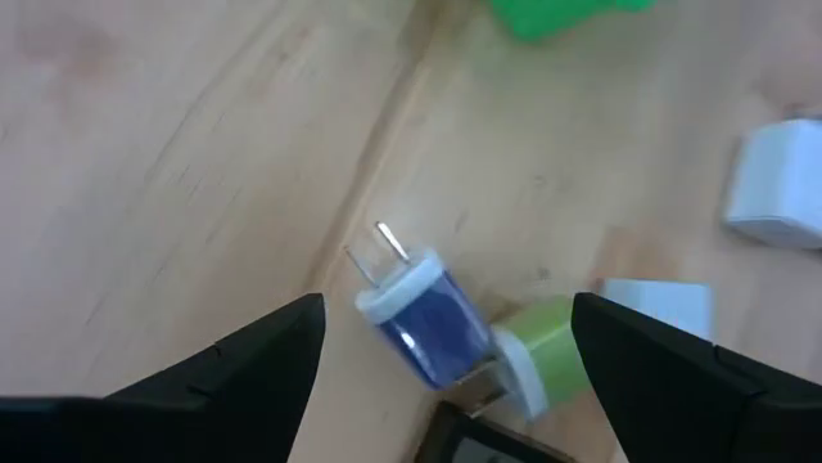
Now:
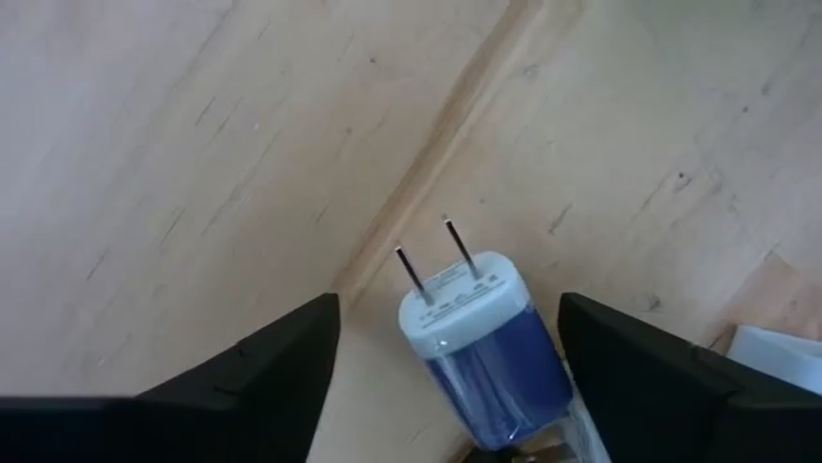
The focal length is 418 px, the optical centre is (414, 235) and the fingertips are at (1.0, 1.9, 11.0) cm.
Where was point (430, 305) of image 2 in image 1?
[378, 288]
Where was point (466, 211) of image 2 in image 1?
[394, 219]
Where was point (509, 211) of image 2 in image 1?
[425, 217]
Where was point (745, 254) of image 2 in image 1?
[592, 227]
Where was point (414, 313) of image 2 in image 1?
[368, 292]
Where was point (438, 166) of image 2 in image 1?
[368, 189]
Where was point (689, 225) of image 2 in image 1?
[551, 213]
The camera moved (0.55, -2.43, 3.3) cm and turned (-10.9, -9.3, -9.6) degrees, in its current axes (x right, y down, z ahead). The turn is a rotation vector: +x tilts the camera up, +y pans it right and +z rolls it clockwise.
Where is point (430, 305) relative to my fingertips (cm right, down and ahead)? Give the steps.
Same point in image 1: (378, 288)
Lens distortion: small
With the camera's turn undone = (378, 288) rotated by (10.9, 9.3, 9.6) degrees = (444, 207)
Shift in y = 207 - 305 = -98 px
Pixels from centre = 207 - 235 = -28 px
Depth = (focal length * move down - pixels from centre * move ahead) / shift = (418 * (-2.43) - (-28) * 3.3) / (-98) = (-1015.74 - (-92.4)) / (-98) = -923.34 / (-98) = 9.4 cm
Right of the camera = (x - centre x) * depth / focal length = (430 - 414) * 9.4 / 418 = 0.4 cm
Down from the camera = (y - centre y) * depth / focal length = (305 - 235) * 9.4 / 418 = 1.6 cm
From the fingertips = (right, down, depth) - fingertips = (0.4, 1.6, 9.4) - (1.0, 1.9, 11.0) = (-0.6, -0.3, -1.6) cm
Between the fingers? yes
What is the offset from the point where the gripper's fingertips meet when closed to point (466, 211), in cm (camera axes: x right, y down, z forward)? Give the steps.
Same point in image 1: (394, 219)
Lens distortion: small
With the camera's turn undone = (394, 219) rotated by (10.9, 9.3, 9.6) degrees = (472, 140)
Shift in y = 140 - 211 = -71 px
Pixels from centre = 140 - 235 = -95 px
Depth = (focal length * move down - pixels from centre * move ahead) / shift = (418 * (-2.43) - (-95) * 3.3) / (-71) = (-1015.74 - (-313.5)) / (-71) = -702.24 / (-71) = 9.9 cm
Right of the camera = (x - centre x) * depth / focal length = (466 - 414) * 9.9 / 418 = 1.2 cm
Down from the camera = (y - centre y) * depth / focal length = (211 - 235) * 9.9 / 418 = -0.6 cm
From the fingertips = (right, down, depth) - fingertips = (1.2, -0.6, 9.9) - (1.0, 1.9, 11.0) = (0.2, -2.5, -1.1) cm
Between the fingers? no
